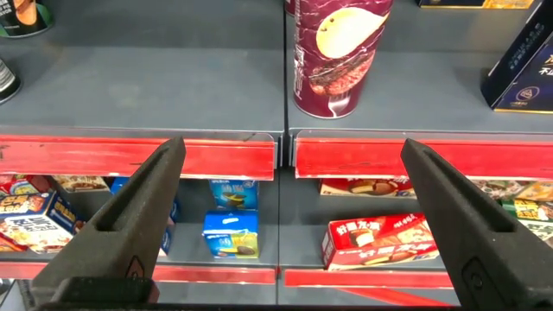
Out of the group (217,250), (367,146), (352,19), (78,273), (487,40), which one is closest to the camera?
(78,273)

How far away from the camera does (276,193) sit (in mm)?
652

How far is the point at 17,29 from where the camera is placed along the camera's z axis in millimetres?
368

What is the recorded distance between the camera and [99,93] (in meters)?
0.301

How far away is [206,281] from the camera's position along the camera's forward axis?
57.5 cm

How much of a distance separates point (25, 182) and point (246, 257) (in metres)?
0.461

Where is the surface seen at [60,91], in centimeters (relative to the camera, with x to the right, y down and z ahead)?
(-23.3, -6.9, 30.6)

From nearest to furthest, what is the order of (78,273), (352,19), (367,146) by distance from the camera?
(78,273)
(352,19)
(367,146)

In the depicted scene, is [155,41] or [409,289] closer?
[155,41]

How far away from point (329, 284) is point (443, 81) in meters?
0.441

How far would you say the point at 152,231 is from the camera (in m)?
0.088

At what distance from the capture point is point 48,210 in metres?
0.465

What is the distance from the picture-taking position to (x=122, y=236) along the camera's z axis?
0.072 metres

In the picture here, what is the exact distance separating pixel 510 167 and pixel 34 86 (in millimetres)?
491

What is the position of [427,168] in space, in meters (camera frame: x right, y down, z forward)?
(0.058, 0.005, 0.107)

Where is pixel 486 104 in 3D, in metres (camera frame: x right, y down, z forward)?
(0.208, -0.050, 0.276)

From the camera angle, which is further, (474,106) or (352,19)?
(474,106)

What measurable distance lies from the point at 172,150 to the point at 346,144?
0.589 ft

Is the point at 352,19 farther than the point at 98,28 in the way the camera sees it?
No

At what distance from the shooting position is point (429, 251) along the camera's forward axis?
52.2 centimetres

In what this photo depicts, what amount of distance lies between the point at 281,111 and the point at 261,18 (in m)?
0.188

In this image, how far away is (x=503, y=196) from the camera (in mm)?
563
